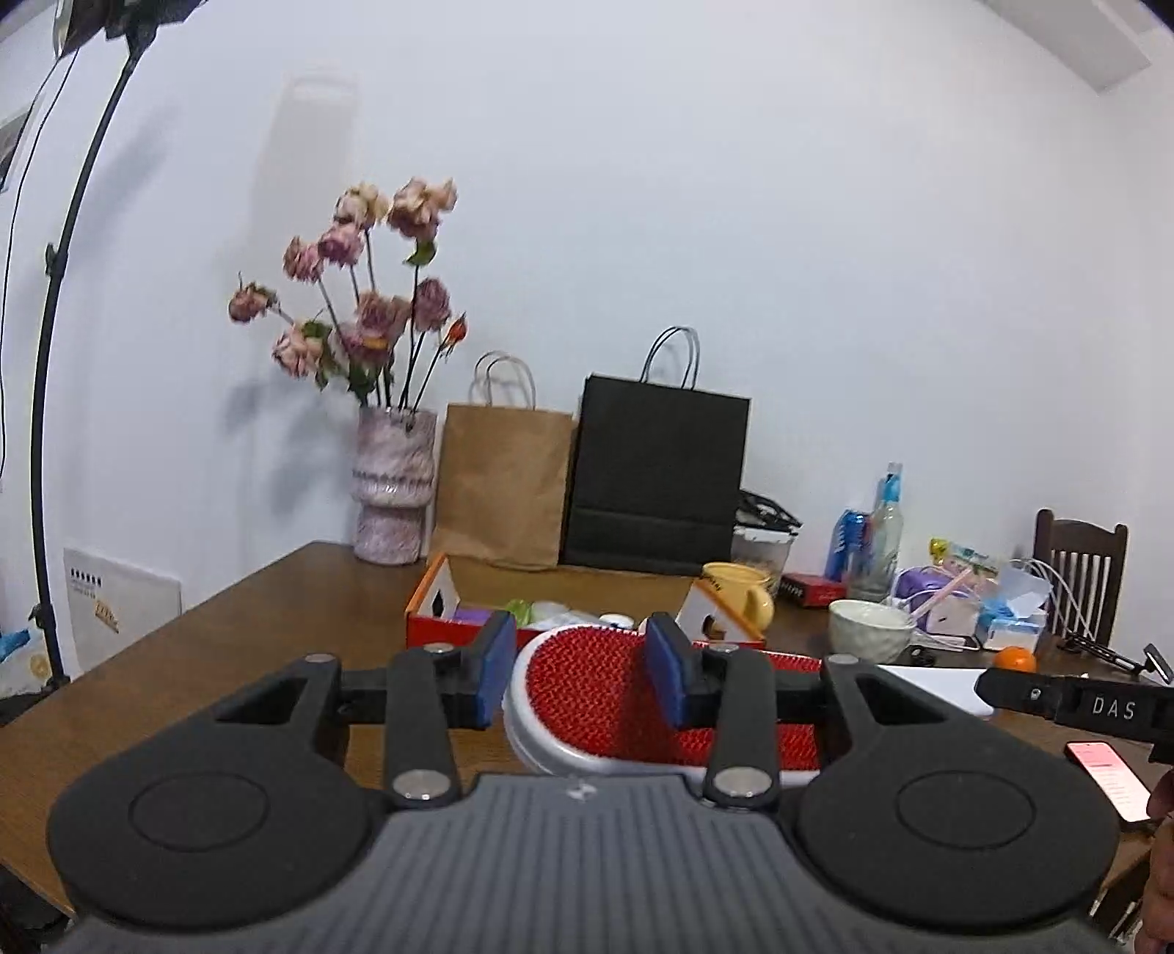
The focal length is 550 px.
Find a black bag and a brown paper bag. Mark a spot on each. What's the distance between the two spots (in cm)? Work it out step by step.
Black bag: at (658, 455), depth ≈ 79.9 cm
Brown paper bag: at (503, 459), depth ≈ 83.5 cm
Offset in the image plane ≈ 23.2 cm
Depth offset = 83.5 - 79.9 = 3.6 cm
Total distance = √(offset in the image plane² + depth offset²) = √(23.2² + 3.6²) = 23.5 cm
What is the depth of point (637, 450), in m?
0.80
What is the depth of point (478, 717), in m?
0.10
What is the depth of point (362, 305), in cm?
64.8
